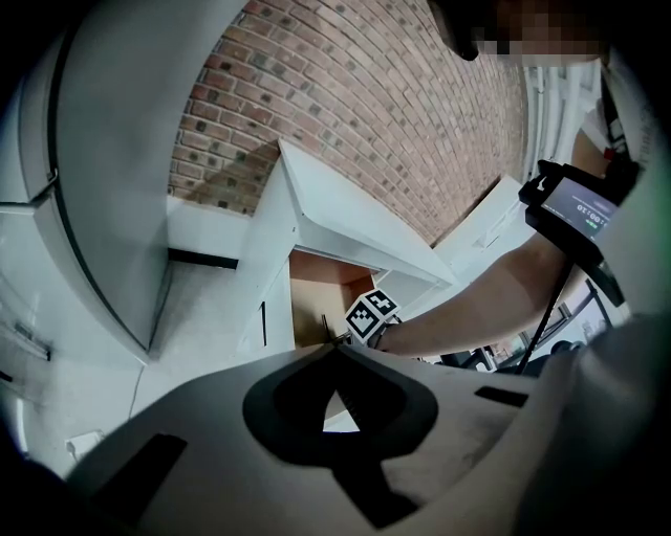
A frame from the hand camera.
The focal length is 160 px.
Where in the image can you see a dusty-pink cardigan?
not in this picture
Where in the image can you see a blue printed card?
blue printed card not visible
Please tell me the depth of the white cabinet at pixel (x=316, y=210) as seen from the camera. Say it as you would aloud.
seventeen centimetres
